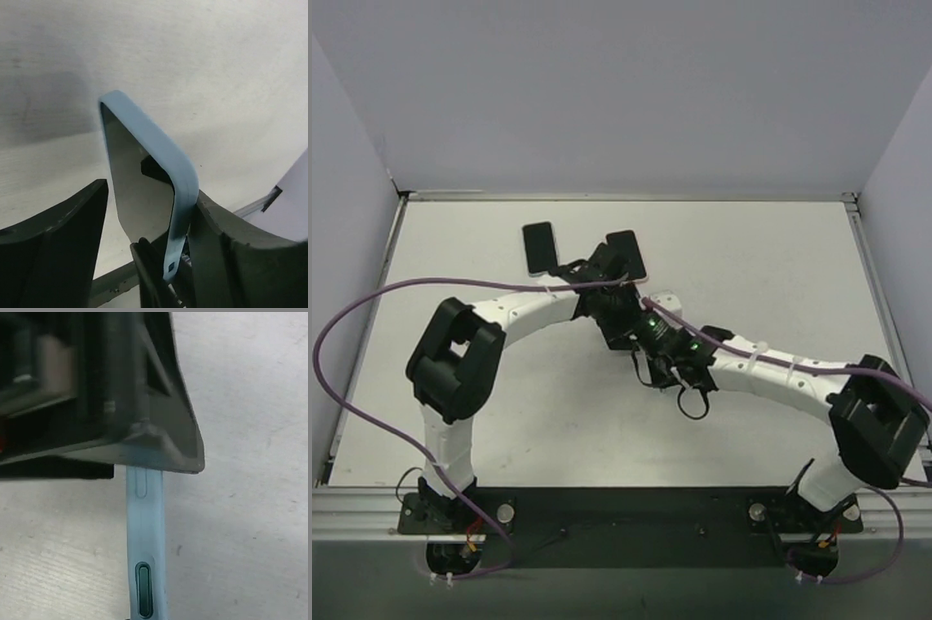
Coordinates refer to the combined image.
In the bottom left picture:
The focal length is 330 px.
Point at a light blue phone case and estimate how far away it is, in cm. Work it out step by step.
Pixel: (146, 541)
Opposite edges: (128, 579), (165, 578)
Span in pixels = √((165 − 128)² + (579 − 578)²) = 37 px
Real span ≈ 1.2 cm
Distance from the camera = focal length × real span ÷ span in pixels = 330 × 1.2 ÷ 37 = 10.7 cm
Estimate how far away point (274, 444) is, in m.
0.19
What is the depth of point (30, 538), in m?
0.20
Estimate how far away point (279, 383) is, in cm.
18.1
